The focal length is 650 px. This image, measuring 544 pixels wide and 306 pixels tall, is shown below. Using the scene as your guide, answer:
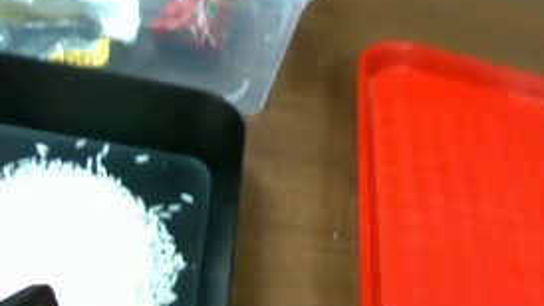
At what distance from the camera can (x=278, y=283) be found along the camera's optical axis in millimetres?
320

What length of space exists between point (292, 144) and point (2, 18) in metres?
0.17

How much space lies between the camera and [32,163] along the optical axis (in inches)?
13.23

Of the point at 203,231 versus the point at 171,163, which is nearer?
the point at 203,231

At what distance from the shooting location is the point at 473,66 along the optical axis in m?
0.47

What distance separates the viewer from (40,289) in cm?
10.0

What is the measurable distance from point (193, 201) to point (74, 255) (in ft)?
0.20

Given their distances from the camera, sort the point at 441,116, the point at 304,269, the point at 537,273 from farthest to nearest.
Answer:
the point at 441,116
the point at 537,273
the point at 304,269

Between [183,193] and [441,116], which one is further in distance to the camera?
[441,116]

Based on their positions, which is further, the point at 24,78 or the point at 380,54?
the point at 380,54

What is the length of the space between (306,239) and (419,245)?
64mm

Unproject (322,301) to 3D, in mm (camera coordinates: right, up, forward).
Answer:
(26, -71, 319)

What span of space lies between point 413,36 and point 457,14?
0.252 ft

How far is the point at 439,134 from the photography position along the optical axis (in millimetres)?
425

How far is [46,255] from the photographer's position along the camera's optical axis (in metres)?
0.30

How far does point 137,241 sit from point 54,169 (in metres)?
0.06

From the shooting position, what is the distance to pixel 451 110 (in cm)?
45.0

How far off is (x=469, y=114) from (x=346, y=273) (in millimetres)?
179

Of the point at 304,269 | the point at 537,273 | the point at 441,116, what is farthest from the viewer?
the point at 441,116

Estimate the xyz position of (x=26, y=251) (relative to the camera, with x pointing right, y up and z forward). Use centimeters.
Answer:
(-10.2, -4.1, 30.1)

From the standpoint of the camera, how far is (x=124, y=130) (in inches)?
13.88

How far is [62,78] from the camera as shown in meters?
0.34

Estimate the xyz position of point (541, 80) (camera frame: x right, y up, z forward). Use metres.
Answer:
(0.212, 0.056, 0.479)
